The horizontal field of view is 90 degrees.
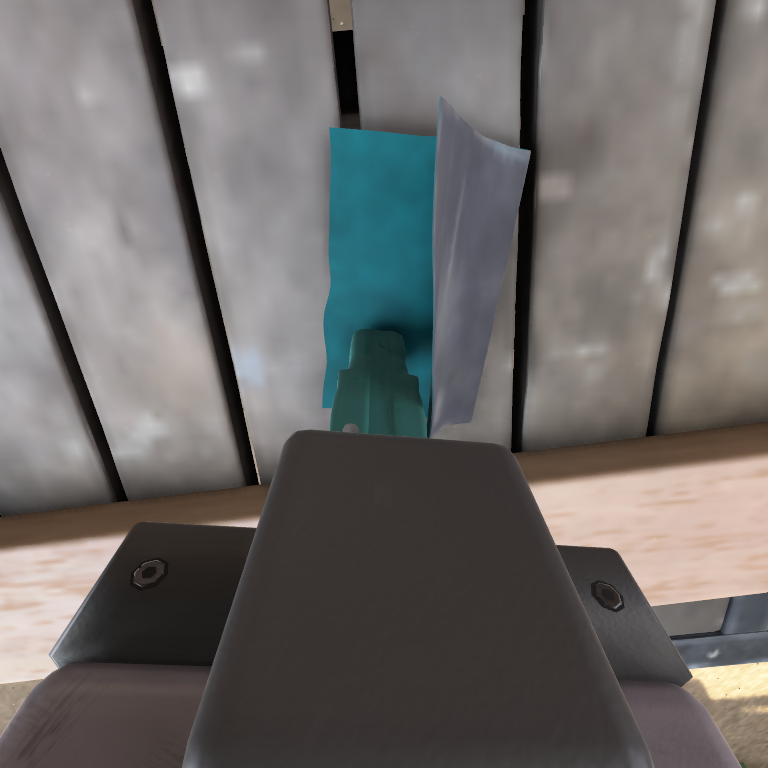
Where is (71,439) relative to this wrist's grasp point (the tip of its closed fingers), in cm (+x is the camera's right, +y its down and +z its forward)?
(-14.4, 4.2, 1.2)

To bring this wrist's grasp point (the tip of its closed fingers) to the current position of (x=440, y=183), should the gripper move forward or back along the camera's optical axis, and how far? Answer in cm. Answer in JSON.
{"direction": "back", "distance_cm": 6.7}

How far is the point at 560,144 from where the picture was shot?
0.15 metres

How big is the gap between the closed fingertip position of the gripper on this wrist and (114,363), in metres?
0.12

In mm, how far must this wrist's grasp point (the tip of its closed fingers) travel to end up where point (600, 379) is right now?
107

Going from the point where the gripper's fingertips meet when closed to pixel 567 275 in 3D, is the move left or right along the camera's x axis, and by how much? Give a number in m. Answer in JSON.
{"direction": "right", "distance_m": 0.082}

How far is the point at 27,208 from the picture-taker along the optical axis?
14.8 cm

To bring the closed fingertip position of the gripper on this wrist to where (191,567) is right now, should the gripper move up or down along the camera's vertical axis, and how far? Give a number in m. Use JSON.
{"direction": "down", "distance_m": 0.043}

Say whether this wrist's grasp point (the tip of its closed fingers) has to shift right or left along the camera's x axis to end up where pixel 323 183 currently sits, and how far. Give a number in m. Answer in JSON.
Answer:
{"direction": "left", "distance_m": 0.020}

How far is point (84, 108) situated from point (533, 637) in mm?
201

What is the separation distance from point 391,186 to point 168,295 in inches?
4.01

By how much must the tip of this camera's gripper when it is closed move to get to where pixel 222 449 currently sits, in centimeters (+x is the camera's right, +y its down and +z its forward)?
(-7.5, 4.8, 1.7)

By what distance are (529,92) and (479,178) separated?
0.05 m

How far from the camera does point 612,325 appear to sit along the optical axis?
17.1 centimetres

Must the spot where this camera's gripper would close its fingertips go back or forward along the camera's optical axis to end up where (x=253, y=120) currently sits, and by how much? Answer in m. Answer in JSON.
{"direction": "back", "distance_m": 0.027}

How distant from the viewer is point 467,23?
134 millimetres

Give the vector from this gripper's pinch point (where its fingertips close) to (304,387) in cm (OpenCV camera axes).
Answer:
(-3.3, 1.8, 0.8)

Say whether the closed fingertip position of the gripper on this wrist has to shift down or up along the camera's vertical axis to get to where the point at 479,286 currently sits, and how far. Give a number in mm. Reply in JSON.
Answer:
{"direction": "up", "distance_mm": 23}

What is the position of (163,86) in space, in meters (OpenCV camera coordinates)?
(-0.084, -0.114, 0.146)

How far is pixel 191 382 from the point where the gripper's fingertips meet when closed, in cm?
8.6
